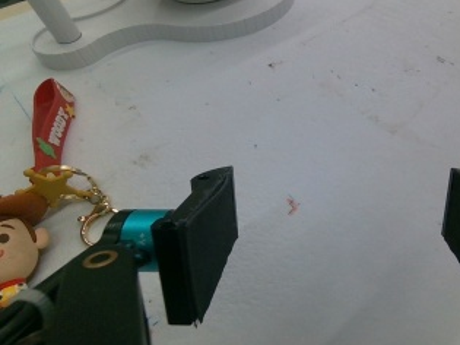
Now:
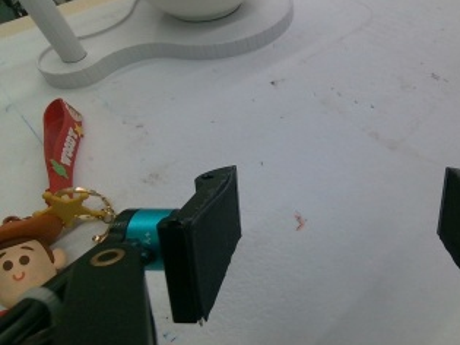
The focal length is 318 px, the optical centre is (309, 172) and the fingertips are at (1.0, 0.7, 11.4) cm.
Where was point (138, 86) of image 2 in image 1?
[132, 68]
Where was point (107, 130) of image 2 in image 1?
[99, 112]
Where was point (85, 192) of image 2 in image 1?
[69, 170]
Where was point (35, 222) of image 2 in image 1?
[18, 201]
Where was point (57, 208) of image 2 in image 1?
[41, 186]
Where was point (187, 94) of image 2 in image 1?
[183, 76]
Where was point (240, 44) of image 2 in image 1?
[238, 26]
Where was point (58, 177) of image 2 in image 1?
[45, 156]
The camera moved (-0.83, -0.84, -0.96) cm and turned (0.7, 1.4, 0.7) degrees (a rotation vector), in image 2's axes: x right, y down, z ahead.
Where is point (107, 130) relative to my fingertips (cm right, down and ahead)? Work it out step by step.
Same point in image 1: (99, 112)
Lens distortion: small
With the camera's turn undone = (99, 112) rotated by (-0.7, -1.4, -0.7) degrees = (87, 118)
Shift in x = 87 − 107 = -20 px
Pixels from centre = 87 − 309 = -222 px
Depth = (focal length × move right − pixels from centre × move ahead) ÷ shift = (318 × (-0.83) − (-222) × (-0.96)) ÷ (-20) = (-263.94 − 213.12) ÷ (-20) = -477.06 ÷ (-20) = 23.9 cm
Right of the camera ≈ -15.4 cm
Down from the camera ≈ -3.2 cm
From the fingertips = (right, down, depth) − fingertips = (-15.4, -3.2, 23.9) − (1.0, 0.7, 11.4) = (-16.4, -3.9, 12.5) cm
Would closing now pinch that exact spot? no
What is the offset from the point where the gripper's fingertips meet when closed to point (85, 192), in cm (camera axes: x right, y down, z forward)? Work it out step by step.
Same point in image 1: (69, 170)
Lens distortion: small
With the camera's turn undone = (69, 170) rotated by (-0.7, -1.4, -0.7) degrees = (57, 177)
Shift in x = 57 − 85 = -28 px
Pixels from centre = 57 − 309 = -252 px
Depth = (focal length × move right − pixels from centre × move ahead) ÷ shift = (318 × (-0.83) − (-252) × (-0.96)) ÷ (-28) = (-263.94 − 241.92) ÷ (-28) = -505.86 ÷ (-28) = 18.1 cm
Right of the camera ≈ -12.9 cm
Down from the camera ≈ 1.1 cm
From the fingertips = (right, down, depth) − fingertips = (-12.9, 1.1, 18.1) − (1.0, 0.7, 11.4) = (-13.9, 0.4, 6.7) cm
Would closing now pinch that exact spot? no
